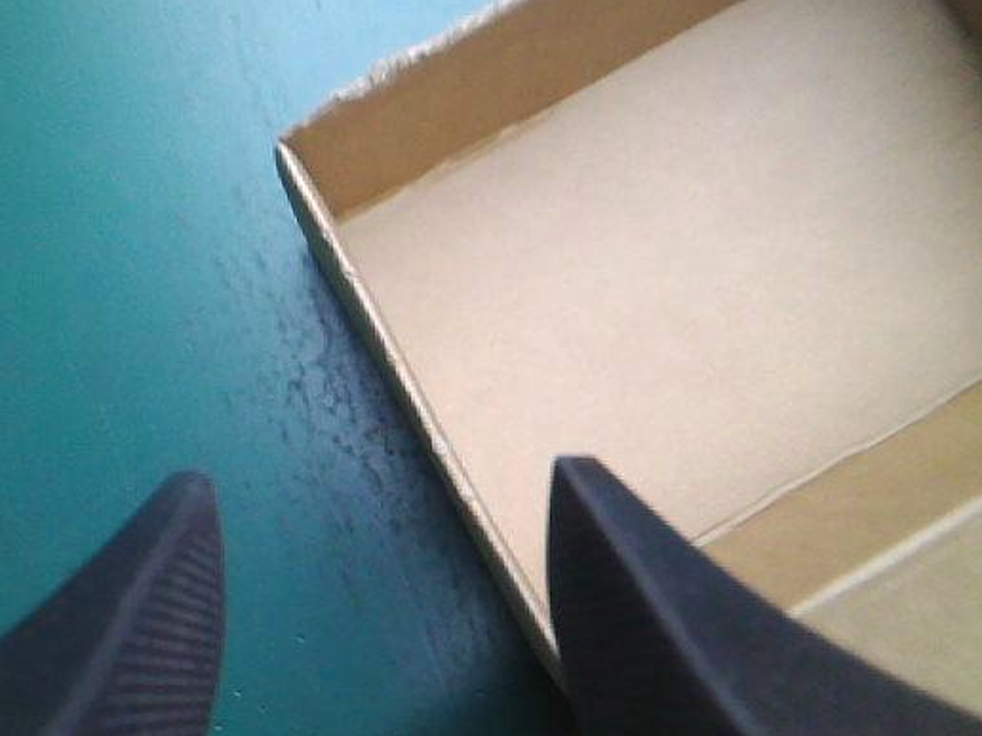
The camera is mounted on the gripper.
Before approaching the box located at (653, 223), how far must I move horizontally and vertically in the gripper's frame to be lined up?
11.5 centimetres right and 4.0 centimetres down.
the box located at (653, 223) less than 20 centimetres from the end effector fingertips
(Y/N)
N.
